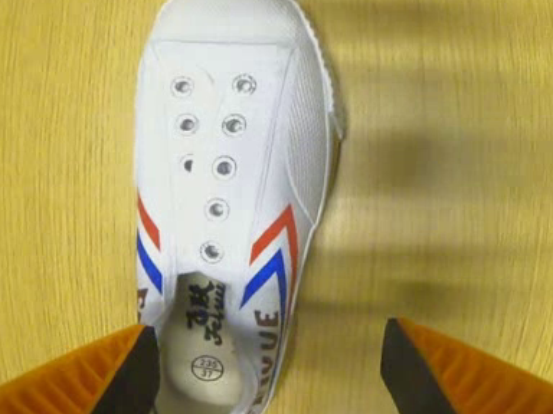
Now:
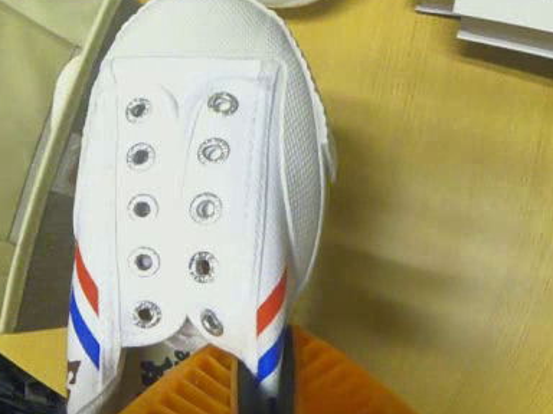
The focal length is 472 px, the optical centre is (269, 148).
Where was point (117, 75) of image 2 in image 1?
moved
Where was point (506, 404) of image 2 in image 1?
hidden
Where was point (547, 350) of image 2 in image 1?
hidden
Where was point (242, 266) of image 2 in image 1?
moved
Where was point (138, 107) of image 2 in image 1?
moved
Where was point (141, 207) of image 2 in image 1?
moved
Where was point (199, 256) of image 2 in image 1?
moved
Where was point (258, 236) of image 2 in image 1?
moved
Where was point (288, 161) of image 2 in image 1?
moved
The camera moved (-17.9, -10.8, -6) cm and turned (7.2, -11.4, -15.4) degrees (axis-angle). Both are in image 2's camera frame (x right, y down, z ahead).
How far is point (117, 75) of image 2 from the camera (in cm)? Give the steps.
Same point in image 1: it moved, so can't triangulate
Depth ≈ 14.2 cm
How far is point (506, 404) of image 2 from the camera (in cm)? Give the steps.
Same point in image 1: hidden, so can't triangulate
Depth ≈ 27.3 cm
